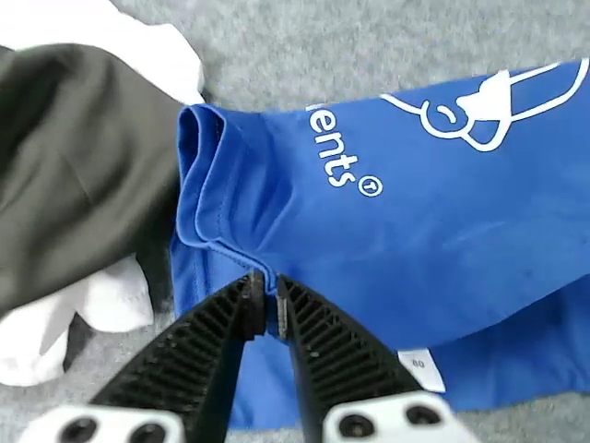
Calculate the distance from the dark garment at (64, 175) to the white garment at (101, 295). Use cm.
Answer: 6.8 cm
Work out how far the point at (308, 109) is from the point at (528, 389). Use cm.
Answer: 18.4 cm
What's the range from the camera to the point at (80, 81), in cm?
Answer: 23.7 cm
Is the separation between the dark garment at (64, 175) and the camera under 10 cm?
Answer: no
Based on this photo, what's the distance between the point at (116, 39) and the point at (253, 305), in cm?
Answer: 22.9 cm
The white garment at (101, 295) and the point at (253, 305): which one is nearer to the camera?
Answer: the point at (253, 305)
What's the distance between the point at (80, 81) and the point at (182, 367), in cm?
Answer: 20.5 cm
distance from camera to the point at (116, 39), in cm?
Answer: 27.2 cm
